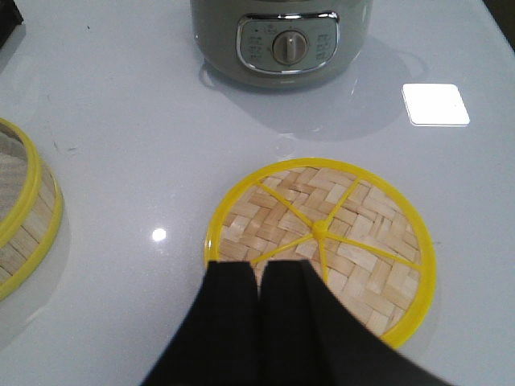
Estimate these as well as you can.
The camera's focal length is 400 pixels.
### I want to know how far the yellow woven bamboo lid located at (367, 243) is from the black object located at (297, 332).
approx. 0.301 m

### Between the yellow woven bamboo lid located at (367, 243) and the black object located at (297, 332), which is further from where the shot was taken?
the yellow woven bamboo lid

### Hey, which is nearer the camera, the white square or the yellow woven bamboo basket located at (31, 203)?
the yellow woven bamboo basket

